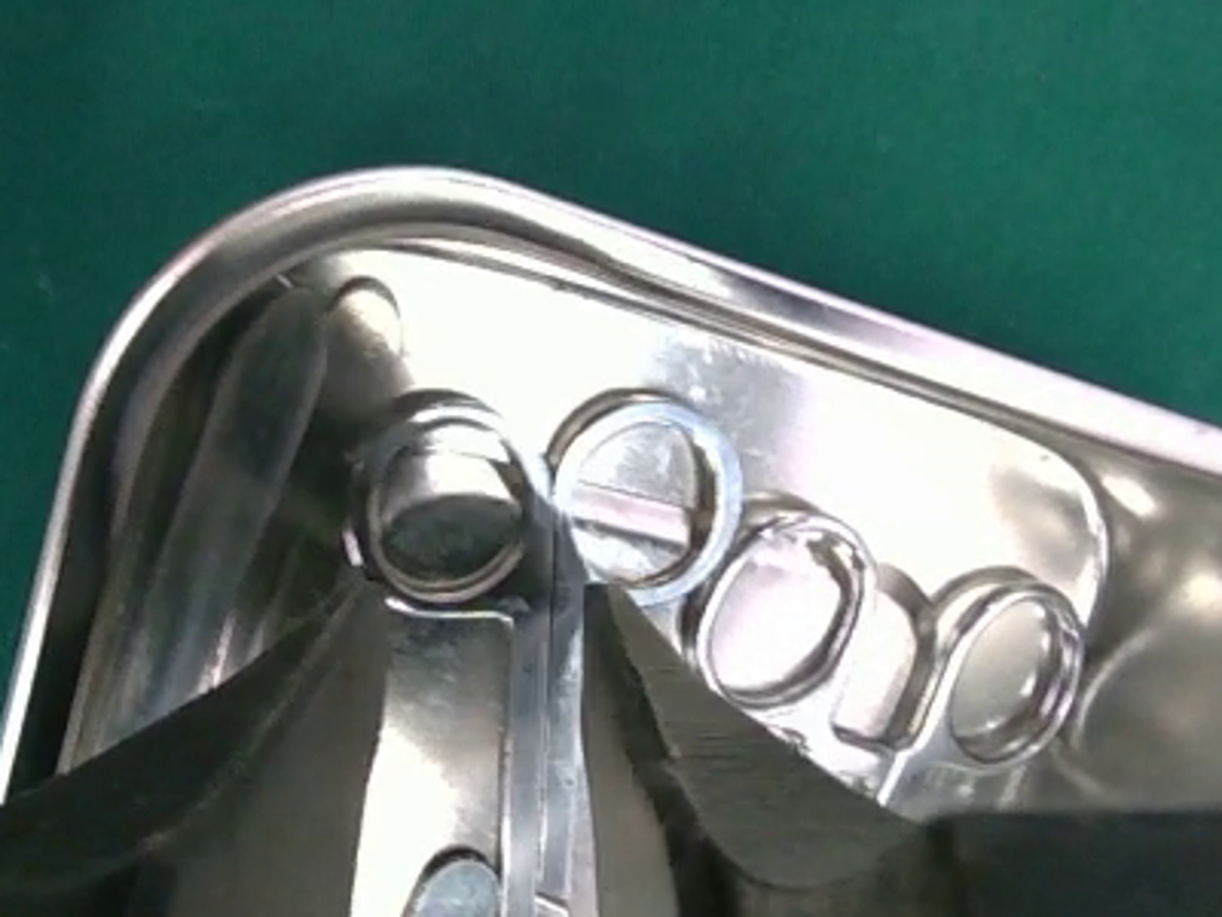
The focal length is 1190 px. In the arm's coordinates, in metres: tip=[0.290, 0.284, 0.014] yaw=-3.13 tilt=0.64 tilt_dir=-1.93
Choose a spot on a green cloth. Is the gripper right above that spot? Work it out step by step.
Green cloth: pixel (1089, 56)
Going straight down, the gripper lands at: (474, 619)
Gap right in the picture ≈ 0.081 m
Gap up in the picture ≈ 0.069 m
Picture right, in the arm's axes = (cos(yaw), sin(yaw)) = (cos(-3.13), sin(-3.13)) = (-1.000, -0.012)
Picture up, in the arm's axes = (-sin(yaw), cos(yaw)) = (0.012, -1.000)
Move = gap right × picture right + gap up × picture up = 0.081 × (-1.000, -0.012) + 0.069 × (0.012, -1.000) = (-0.080, -0.070) m
New position = tip + move = (0.290, 0.284) + (-0.080, -0.070) = (0.210, 0.214) m
Length of the move = √((-0.080)² + (-0.070)²) = 0.106 m
Lined up (within 0.02 m)? 0.106 ≥ 0.02, so no
